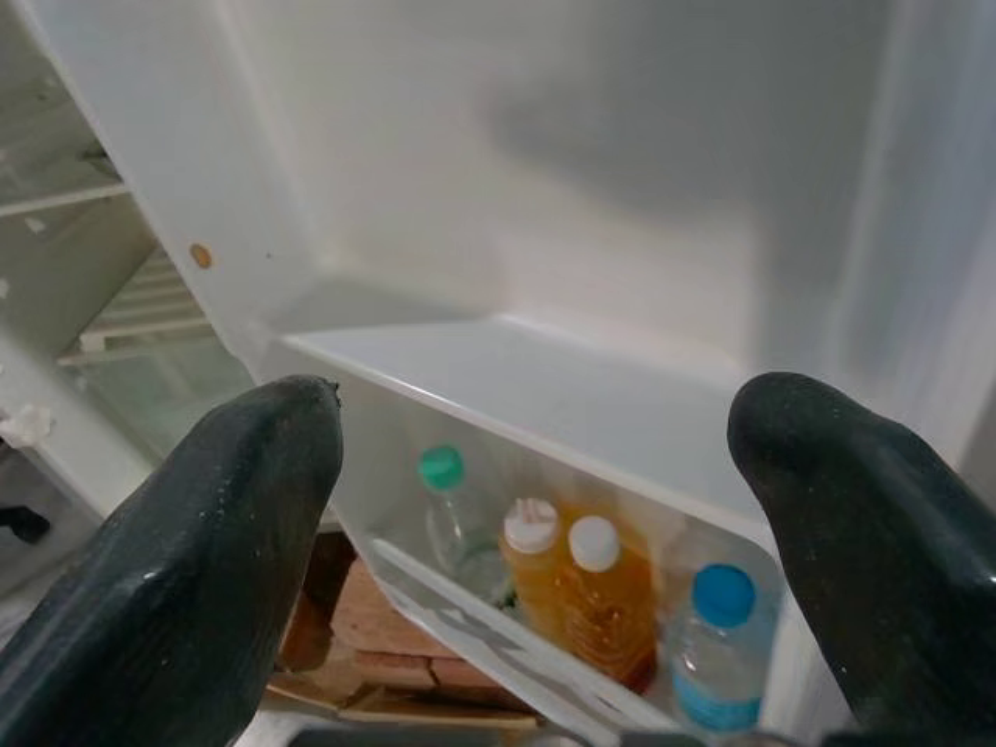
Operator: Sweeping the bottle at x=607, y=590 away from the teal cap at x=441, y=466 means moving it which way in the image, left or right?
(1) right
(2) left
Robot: (1)
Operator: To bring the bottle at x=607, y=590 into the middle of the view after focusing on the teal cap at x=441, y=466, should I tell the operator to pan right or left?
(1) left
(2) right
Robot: (2)
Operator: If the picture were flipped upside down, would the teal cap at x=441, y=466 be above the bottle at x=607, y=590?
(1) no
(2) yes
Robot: (1)
